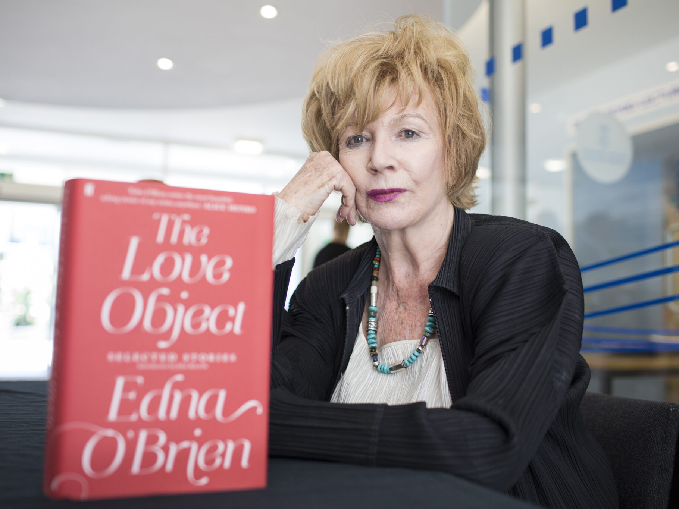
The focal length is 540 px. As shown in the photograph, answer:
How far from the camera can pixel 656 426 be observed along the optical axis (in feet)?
3.13

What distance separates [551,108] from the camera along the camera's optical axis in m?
3.00

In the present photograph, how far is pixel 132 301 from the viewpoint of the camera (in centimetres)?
47

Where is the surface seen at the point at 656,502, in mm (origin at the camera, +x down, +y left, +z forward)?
(424, -541, 920)

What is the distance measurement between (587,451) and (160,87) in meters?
5.47

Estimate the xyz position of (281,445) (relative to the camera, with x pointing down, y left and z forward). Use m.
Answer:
(0.22, 0.07, 0.62)

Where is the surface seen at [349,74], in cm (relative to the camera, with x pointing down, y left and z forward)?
(-37, -2, 113)

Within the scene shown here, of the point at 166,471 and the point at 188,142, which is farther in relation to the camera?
the point at 188,142

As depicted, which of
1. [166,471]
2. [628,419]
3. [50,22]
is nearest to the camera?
[166,471]

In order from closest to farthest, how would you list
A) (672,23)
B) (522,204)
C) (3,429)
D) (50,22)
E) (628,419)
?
(3,429) < (628,419) < (672,23) < (522,204) < (50,22)

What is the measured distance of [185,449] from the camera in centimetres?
47

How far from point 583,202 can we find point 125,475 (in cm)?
283

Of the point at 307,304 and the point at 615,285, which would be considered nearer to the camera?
the point at 307,304

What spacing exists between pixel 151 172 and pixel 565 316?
25.4 ft

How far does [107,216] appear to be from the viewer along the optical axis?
46 cm

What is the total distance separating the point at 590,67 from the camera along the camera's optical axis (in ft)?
8.92

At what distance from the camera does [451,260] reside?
104cm

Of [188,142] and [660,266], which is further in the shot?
[188,142]

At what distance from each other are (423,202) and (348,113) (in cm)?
24

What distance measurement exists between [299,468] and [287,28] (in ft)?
13.5

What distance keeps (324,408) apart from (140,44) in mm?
4548

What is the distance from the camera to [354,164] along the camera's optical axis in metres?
1.14

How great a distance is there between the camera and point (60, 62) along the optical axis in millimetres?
4834
